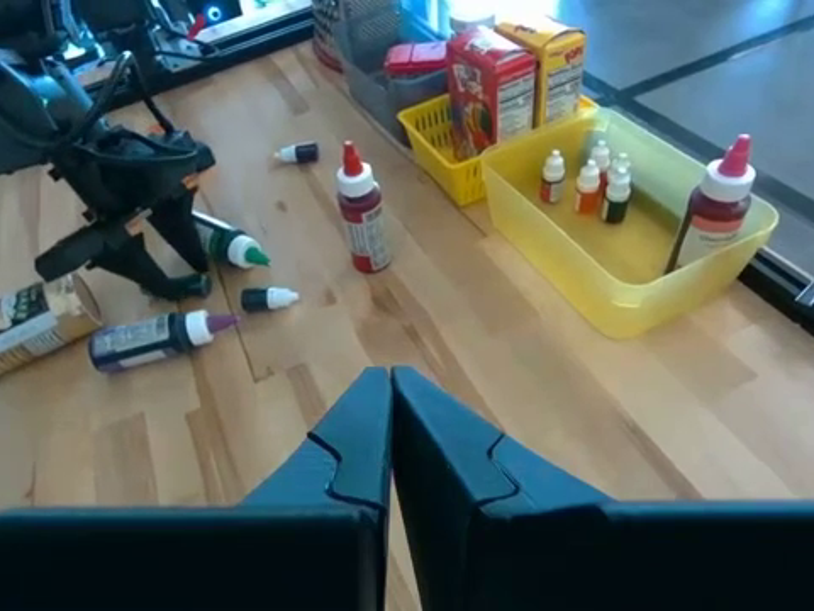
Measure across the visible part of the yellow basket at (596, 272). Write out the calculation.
Real span ≈ 18.9 cm
Opposite edges: (544, 128), (712, 296)
Apparent span = sqrt((712 - 544)^2 + (296 - 128)^2) = 238 px
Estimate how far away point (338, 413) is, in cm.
8.3
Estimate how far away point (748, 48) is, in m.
2.117
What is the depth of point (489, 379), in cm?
38.9
